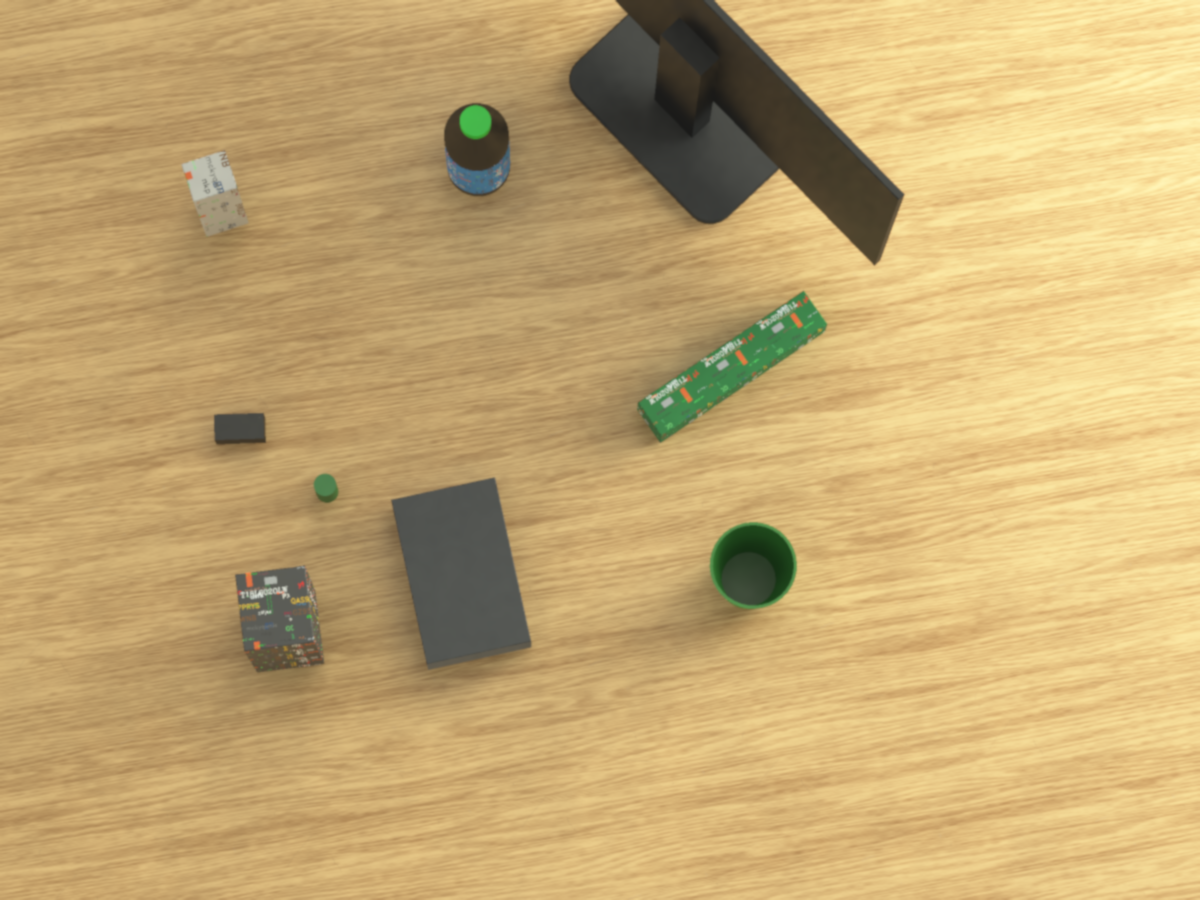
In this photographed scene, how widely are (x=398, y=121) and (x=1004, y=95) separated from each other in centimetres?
61.2

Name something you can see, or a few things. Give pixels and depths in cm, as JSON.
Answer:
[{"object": "cup", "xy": [753, 565], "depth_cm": 455.7}]

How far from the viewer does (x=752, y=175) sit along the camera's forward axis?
15.129ft

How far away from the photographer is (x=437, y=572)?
450.2 cm

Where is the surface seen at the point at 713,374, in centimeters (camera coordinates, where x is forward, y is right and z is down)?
(454.3, 11.2, -7.5)

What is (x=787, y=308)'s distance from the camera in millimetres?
4554

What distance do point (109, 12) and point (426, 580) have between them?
2.201 feet

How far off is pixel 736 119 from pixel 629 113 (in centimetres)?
14.9

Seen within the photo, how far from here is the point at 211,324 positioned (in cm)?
459.2

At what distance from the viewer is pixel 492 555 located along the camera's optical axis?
4.505 m

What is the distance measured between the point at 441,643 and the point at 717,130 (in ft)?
1.944

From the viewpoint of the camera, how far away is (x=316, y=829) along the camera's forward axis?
4517mm

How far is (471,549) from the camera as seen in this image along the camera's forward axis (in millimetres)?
4506

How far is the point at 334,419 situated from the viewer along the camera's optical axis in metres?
4.579

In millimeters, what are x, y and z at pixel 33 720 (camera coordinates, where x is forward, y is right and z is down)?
(4530, -559, 267)
